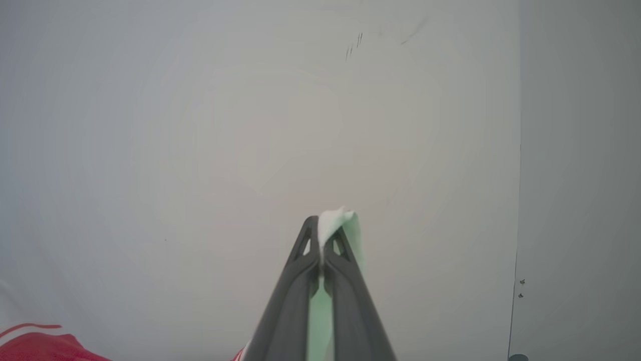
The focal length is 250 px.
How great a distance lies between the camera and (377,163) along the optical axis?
1.363 feet

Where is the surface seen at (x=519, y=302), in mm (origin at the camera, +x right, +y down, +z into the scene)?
(379, 198, 459)

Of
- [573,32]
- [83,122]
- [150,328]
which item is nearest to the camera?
[573,32]

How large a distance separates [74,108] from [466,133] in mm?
697

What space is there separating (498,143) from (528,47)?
0.470ft

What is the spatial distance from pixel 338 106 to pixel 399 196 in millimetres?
182

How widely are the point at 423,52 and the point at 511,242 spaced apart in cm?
35.8

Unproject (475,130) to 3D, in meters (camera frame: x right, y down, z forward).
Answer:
(0.247, -0.110, 0.391)

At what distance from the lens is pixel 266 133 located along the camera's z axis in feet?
1.387

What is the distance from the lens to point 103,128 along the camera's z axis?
444mm

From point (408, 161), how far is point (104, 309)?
728 mm

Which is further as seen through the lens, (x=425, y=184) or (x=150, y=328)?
(x=150, y=328)

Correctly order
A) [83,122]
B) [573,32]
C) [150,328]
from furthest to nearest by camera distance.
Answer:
[150,328], [83,122], [573,32]

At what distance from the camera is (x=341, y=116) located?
397mm

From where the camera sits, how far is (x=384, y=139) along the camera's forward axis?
0.400 metres

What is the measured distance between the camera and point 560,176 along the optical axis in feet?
1.280

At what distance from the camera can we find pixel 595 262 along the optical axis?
0.414 metres

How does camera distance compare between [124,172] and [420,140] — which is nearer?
[420,140]

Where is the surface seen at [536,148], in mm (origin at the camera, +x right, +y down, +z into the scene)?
(346, -82, 387)

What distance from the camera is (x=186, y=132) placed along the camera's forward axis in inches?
17.03

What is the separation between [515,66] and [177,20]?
53.7 centimetres

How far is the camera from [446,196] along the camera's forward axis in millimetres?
419

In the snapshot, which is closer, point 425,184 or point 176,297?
point 425,184
